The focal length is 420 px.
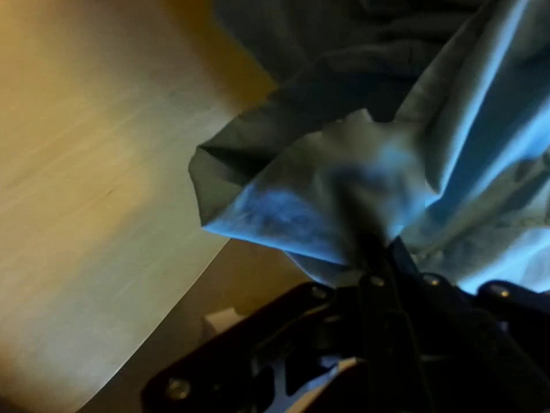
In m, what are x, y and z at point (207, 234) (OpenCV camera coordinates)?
(-0.080, 0.033, 0.511)

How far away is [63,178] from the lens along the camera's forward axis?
42.4cm

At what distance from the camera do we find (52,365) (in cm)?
43.5

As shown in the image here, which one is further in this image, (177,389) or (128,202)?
(128,202)

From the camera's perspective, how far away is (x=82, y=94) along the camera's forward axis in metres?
0.42

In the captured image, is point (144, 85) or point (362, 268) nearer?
point (362, 268)

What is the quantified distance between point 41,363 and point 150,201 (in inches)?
7.49

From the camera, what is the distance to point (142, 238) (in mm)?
471

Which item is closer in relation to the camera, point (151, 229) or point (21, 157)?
point (21, 157)

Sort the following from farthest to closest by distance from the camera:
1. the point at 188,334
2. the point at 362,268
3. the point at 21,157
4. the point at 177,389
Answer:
the point at 188,334
the point at 21,157
the point at 362,268
the point at 177,389

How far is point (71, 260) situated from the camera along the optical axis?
1.426ft

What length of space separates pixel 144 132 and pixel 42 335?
0.23 meters

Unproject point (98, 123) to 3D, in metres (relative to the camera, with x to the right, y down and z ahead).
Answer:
(-0.174, -0.083, 0.434)

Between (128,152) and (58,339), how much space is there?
20.0 centimetres

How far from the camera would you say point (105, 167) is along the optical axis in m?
0.44

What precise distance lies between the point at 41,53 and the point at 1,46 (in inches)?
1.17

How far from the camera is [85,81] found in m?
0.42

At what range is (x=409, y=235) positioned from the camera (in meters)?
0.17

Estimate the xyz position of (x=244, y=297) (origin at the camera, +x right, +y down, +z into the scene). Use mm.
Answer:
(-71, 219, 1017)

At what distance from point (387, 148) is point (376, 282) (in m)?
0.05

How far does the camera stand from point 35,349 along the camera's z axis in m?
0.43

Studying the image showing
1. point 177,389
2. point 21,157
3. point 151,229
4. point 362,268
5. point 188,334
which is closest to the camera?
point 177,389

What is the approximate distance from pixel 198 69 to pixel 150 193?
14.5 cm
